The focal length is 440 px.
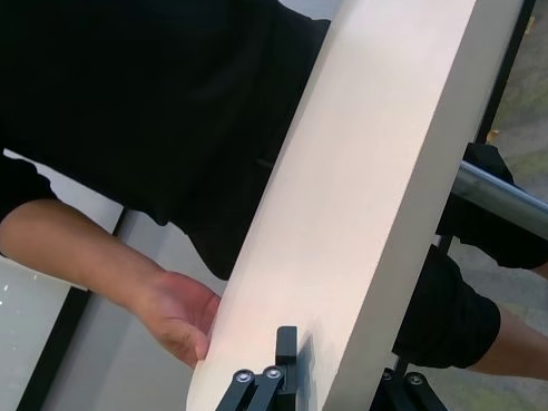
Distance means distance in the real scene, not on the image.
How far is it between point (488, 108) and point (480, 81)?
5.123ft

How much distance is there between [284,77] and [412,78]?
37.2 cm

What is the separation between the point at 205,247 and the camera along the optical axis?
610mm

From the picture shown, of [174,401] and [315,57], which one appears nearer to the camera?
[315,57]

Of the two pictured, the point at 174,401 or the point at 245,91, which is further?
the point at 174,401

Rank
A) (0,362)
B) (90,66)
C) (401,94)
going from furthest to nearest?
(0,362)
(90,66)
(401,94)

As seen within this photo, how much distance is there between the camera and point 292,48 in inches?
21.81

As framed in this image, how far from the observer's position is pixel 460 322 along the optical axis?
60.5 cm

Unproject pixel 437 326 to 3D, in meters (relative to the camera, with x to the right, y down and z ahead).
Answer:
(0.231, 0.172, 0.597)

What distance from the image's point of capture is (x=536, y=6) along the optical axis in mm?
1536

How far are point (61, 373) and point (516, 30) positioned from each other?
1.86 metres

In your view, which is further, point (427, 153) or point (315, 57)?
point (315, 57)

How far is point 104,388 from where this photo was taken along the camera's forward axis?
1.19m

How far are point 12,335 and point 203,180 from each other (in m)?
0.91

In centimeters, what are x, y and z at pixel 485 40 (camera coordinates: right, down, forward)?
(7.7, -6.0, 15.8)

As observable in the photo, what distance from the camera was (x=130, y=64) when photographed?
488 mm

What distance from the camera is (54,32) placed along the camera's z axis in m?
0.46

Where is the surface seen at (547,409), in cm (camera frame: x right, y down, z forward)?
(58.1, 43.3, 86.8)

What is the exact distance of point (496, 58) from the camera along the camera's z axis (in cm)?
15.8

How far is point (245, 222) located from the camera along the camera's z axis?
57.1cm

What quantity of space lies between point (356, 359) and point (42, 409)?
4.202 ft

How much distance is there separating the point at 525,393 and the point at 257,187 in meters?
0.83

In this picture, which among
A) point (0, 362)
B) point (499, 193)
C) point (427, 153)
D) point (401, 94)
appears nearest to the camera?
point (427, 153)
